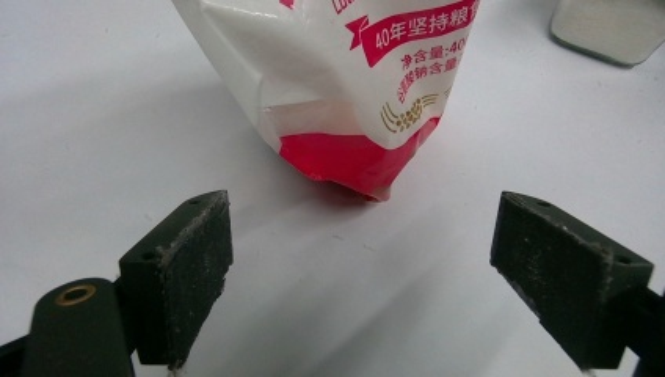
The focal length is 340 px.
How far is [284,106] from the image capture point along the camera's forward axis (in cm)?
9.3

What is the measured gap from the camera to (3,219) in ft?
0.46

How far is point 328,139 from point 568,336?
0.257ft

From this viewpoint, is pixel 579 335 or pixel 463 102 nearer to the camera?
pixel 579 335

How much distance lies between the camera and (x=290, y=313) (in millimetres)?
131

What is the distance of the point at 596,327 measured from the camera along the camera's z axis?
0.213 ft

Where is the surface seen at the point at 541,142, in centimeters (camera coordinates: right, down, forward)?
(12.5, -2.8, 20.2)

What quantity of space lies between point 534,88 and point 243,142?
0.646 ft

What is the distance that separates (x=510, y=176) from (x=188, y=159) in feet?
0.55

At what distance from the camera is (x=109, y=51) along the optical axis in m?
0.21

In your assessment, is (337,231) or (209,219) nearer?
(209,219)

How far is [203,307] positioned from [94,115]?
148mm

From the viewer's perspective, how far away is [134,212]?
0.15m

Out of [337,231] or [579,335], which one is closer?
[579,335]

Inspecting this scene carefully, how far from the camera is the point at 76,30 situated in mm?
214

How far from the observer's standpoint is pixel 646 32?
24.1 centimetres

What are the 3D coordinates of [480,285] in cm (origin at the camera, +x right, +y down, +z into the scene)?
(6.4, 4.2, 14.7)

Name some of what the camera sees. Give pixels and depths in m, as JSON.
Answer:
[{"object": "red-and-white bag", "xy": [345, 87], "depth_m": 0.095}]
